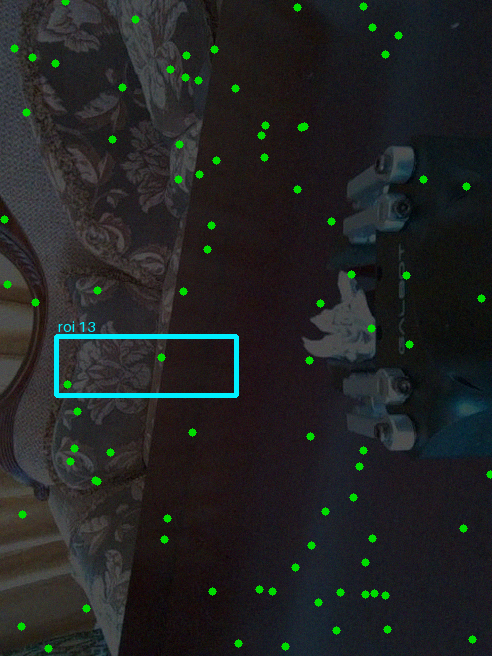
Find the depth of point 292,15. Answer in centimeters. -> 28 centimetres
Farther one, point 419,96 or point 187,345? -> Point 187,345
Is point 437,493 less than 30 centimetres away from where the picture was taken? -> Yes
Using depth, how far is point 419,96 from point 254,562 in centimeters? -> 29 centimetres
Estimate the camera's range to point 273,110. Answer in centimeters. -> 28 centimetres
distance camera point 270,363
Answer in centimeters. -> 26 centimetres
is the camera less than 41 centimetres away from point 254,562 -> Yes
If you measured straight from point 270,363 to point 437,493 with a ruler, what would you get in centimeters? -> 12 centimetres
